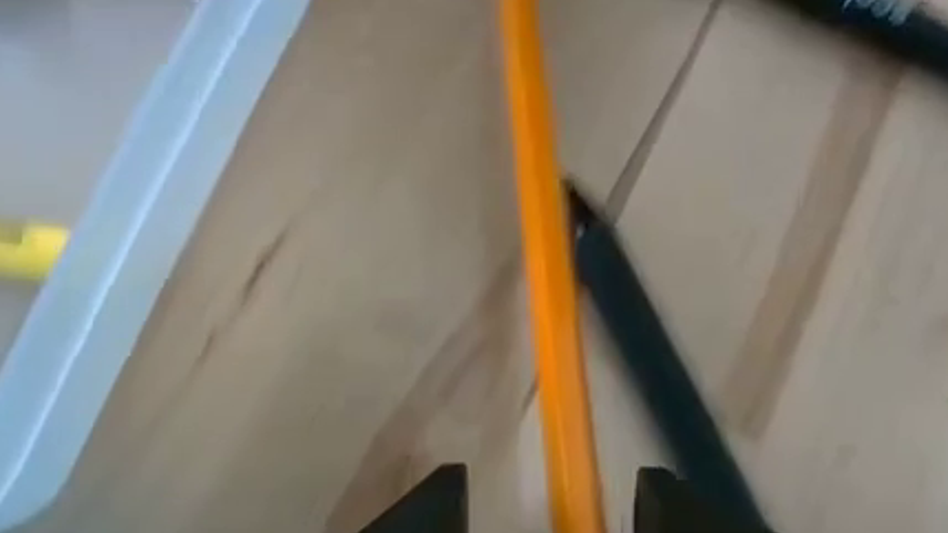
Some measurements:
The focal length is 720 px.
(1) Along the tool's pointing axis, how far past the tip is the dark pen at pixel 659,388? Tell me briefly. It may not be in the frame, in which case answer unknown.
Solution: It's 0.035 m.
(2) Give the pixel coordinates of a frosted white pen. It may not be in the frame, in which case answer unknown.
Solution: unknown
